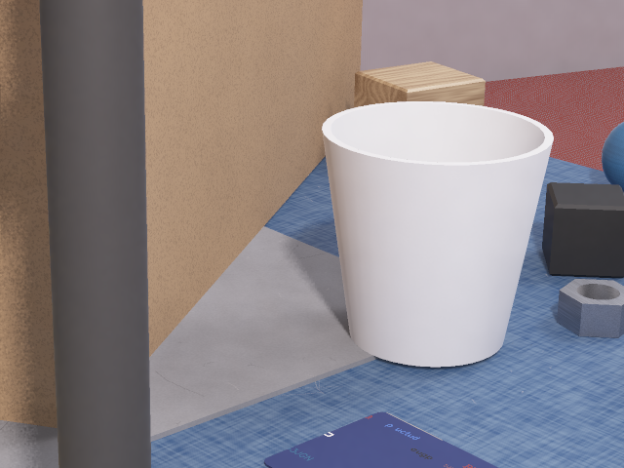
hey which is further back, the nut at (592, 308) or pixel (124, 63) the nut at (592, 308)
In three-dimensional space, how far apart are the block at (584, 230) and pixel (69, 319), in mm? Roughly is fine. 327mm
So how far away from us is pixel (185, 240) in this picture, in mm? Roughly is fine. 553mm
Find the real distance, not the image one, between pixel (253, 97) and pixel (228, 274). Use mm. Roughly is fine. 78mm
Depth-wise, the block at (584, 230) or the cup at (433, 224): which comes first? the cup
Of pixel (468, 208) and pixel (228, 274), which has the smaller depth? pixel (468, 208)
